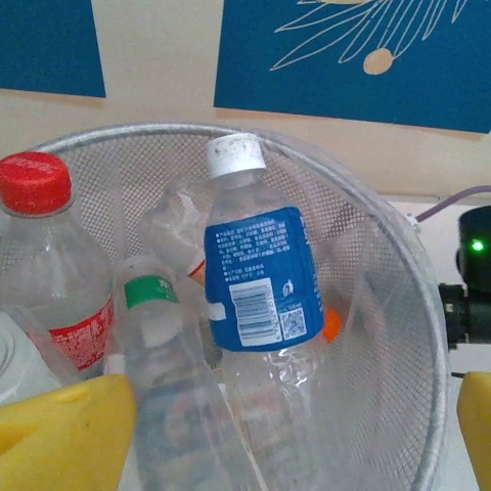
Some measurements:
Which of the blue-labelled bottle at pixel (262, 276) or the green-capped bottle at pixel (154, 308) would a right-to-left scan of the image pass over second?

the green-capped bottle

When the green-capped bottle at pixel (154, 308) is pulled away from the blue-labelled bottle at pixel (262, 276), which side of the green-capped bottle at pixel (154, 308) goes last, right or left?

right

